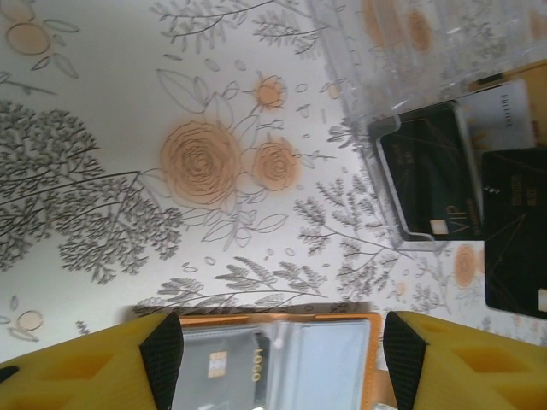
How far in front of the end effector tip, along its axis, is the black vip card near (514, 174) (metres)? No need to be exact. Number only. 0.09
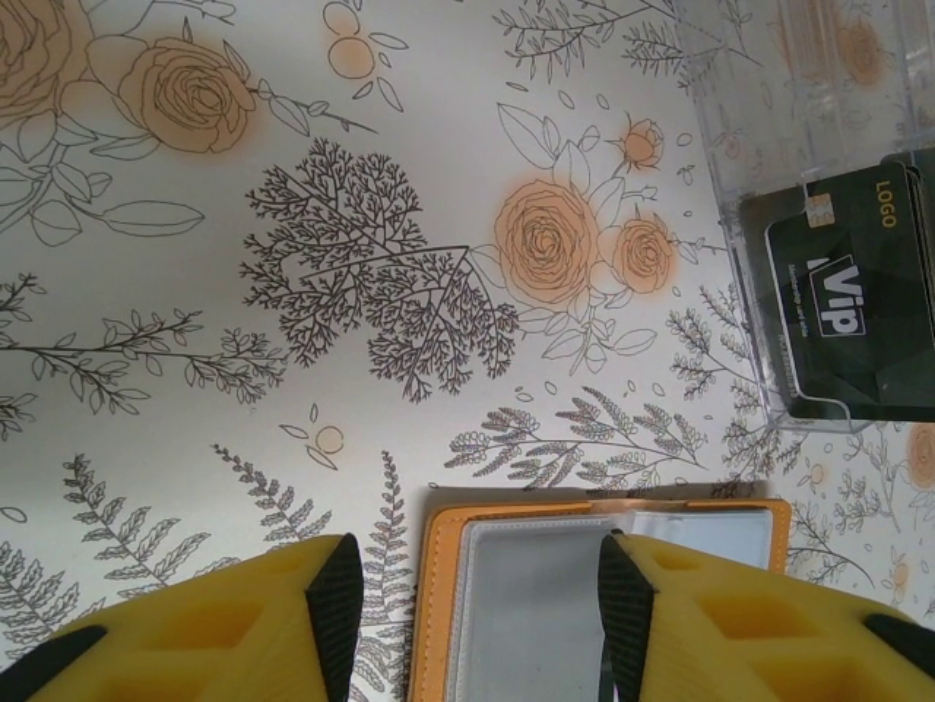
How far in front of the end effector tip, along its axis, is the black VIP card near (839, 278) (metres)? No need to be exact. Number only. 0.13
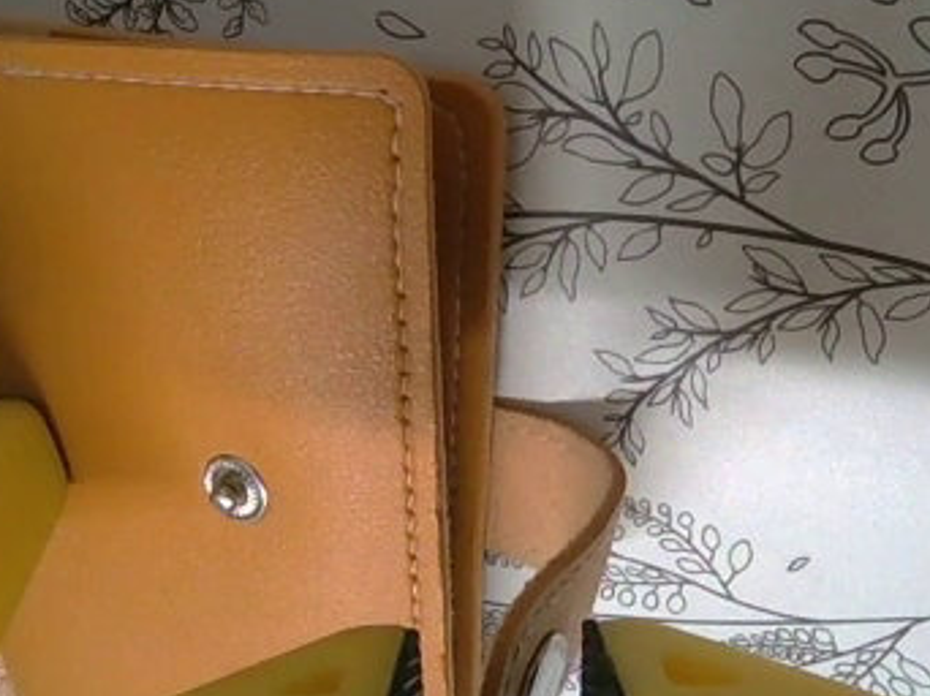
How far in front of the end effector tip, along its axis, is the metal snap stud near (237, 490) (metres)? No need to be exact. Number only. 0.03
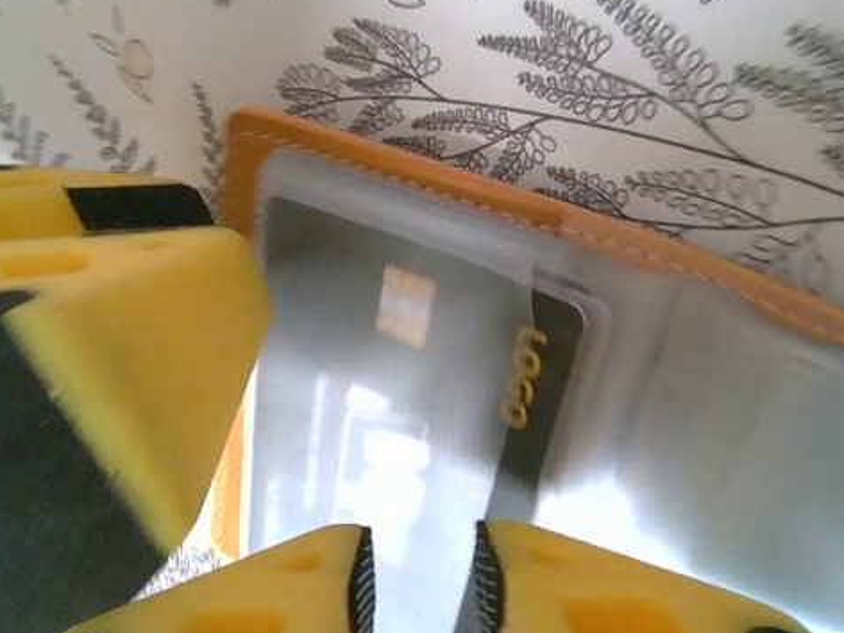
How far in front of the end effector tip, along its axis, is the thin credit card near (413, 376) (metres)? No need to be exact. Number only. 0.02
